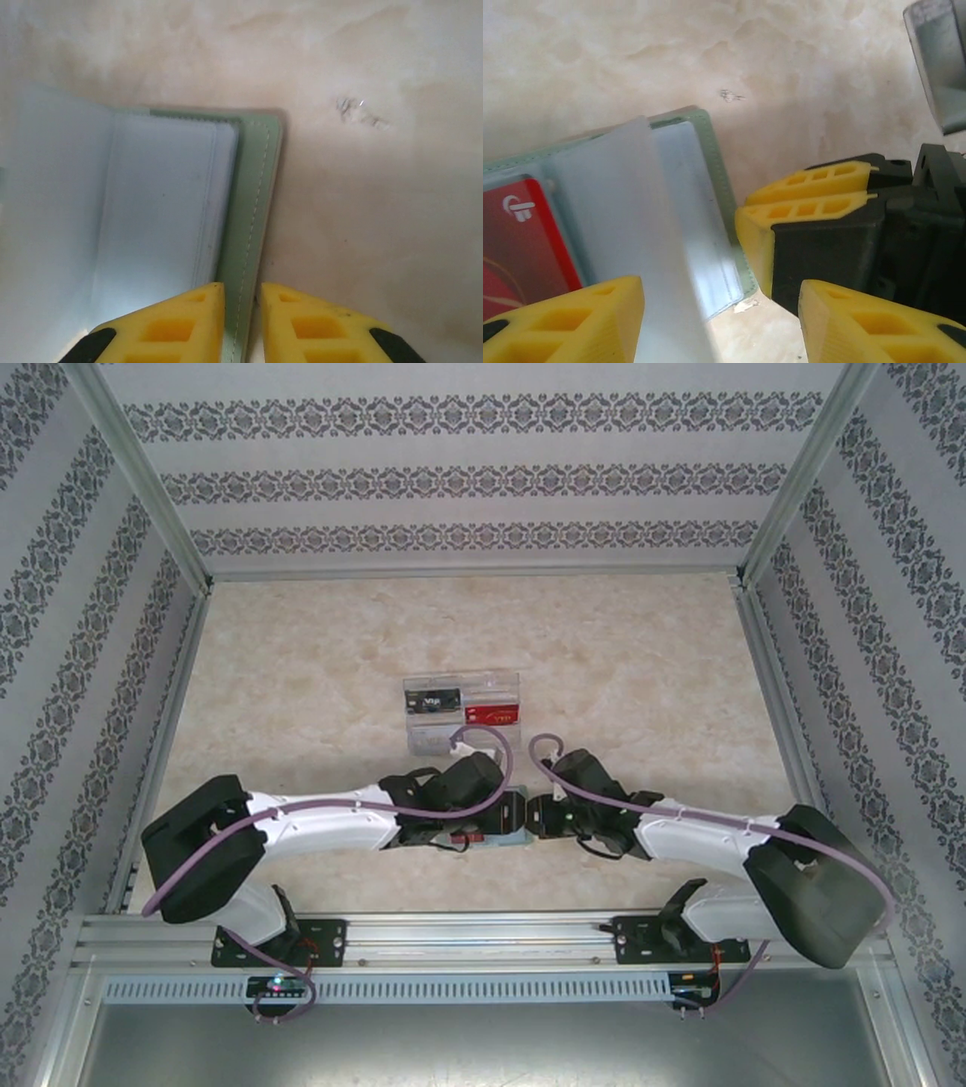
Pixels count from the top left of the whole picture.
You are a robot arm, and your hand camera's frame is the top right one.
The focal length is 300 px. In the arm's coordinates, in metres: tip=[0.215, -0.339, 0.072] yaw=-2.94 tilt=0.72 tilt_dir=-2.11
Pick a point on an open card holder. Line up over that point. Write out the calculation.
Open card holder: pixel (709, 144)
Going straight down, the gripper lands at: (665, 263)
Error right in the picture ≈ 0.023 m
Error up in the picture ≈ 0.058 m
Picture right, in the arm's axes = (cos(yaw), sin(yaw)) = (cos(-2.94), sin(-2.94)) = (-0.980, -0.200)
Picture up, in the arm's axes = (-sin(yaw), cos(yaw)) = (0.200, -0.980)
Move = error right * picture right + error up * picture up = 0.023 * (-0.980, -0.200) + 0.058 * (0.200, -0.980) = (-0.011, -0.061) m
Goal = tip + move = (0.215, -0.339) + (-0.011, -0.061) = (0.204, -0.400) m
Length of the move = sqrt((-0.011)^2 + (-0.061)^2) = 0.062 m
Lined up before the move (within 0.02 m)? 0.062 >= 0.02, so no
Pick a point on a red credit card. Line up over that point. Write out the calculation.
Red credit card: pixel (525, 242)
Going straight down, the gripper lands at: (665, 263)
Error right in the picture ≈ -0.056 m
Error up in the picture ≈ 0.012 m
Picture right, in the arm's axes = (cos(yaw), sin(yaw)) = (cos(-2.94), sin(-2.94)) = (-0.980, -0.200)
Picture up, in the arm's axes = (-sin(yaw), cos(yaw)) = (0.200, -0.980)
Move = error right * picture right + error up * picture up = -0.056 * (-0.980, -0.200) + 0.012 * (0.200, -0.980) = (0.057, -0.001) m
Goal = tip + move = (0.215, -0.339) + (0.057, -0.001) = (0.272, -0.340) m
Length of the move = sqrt(0.057^2 + (-0.001)^2) = 0.057 m
Lined up before the move (within 0.02 m)? 0.057 >= 0.02, so no
